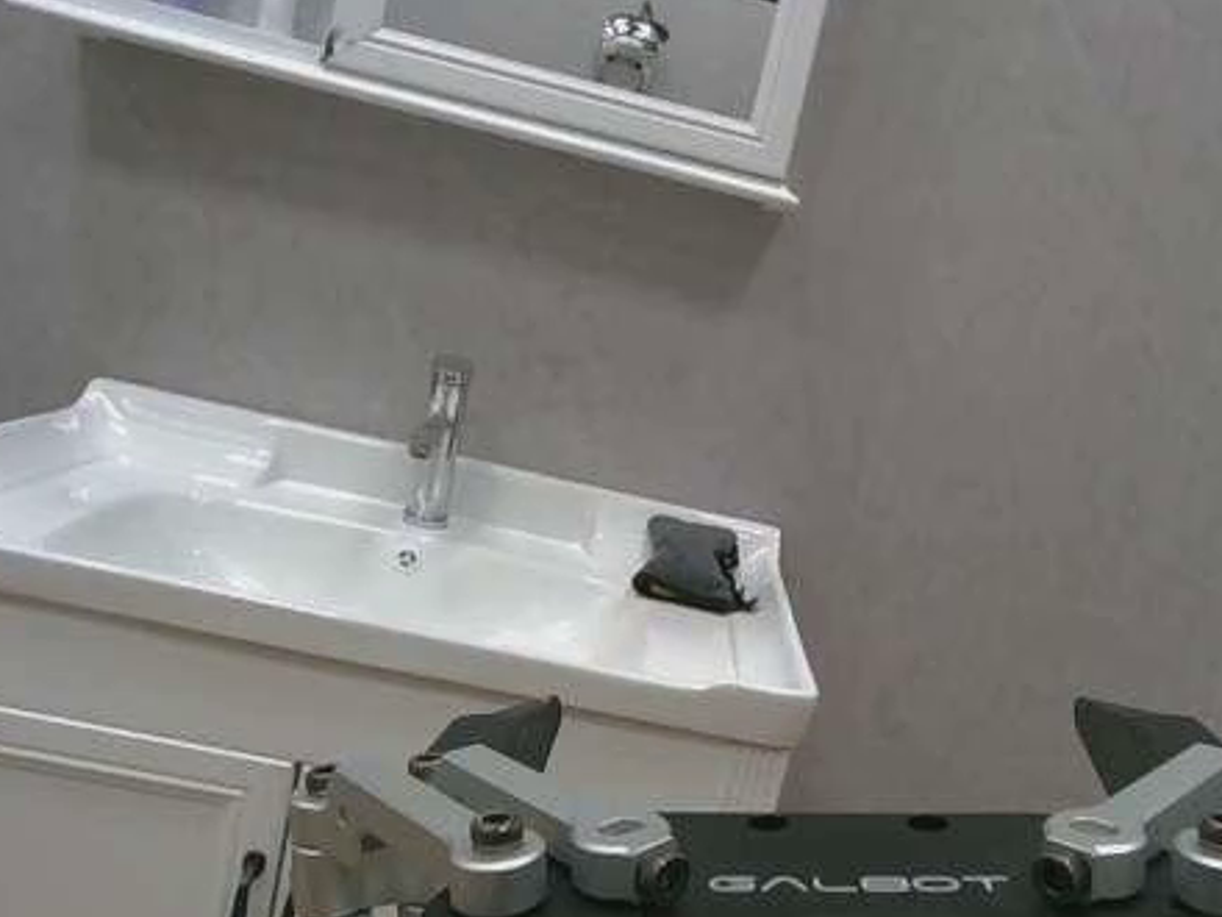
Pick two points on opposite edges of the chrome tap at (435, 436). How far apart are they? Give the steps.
True size ≈ 19.6 cm
Edge pixels: (422, 527), (448, 356)
Size in the image = √((448 - 422)² + (527 - 356)²) = 173 px
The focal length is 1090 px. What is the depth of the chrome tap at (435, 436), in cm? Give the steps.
Depth = focal length · true size / size in the image = 1090 · 19.6 / 173 = 123.5 cm
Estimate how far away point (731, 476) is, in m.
1.324
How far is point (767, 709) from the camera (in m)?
0.880
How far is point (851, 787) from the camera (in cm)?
141.1
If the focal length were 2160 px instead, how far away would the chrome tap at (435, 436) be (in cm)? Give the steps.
Depth = focal length · true size / size in the image = 2160 · 19.6 / 173 = 244.7 cm
